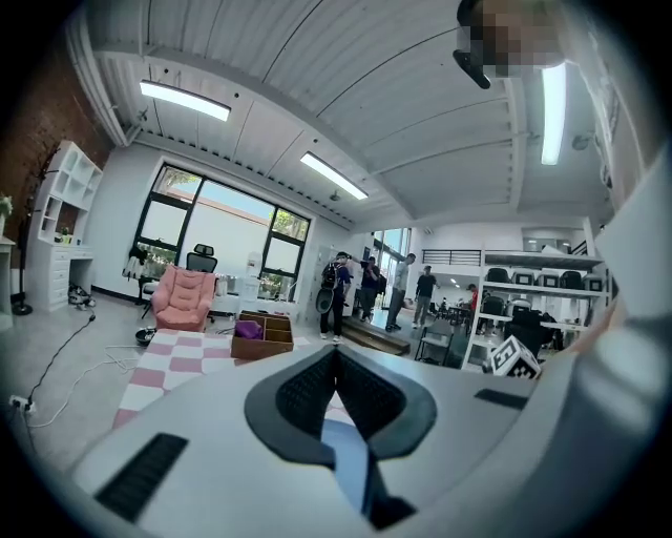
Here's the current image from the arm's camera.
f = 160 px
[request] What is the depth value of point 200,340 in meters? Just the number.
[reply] 0.42
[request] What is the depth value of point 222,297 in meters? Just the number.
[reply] 2.58
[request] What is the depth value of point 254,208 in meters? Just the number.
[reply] 3.19
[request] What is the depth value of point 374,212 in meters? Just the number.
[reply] 3.69
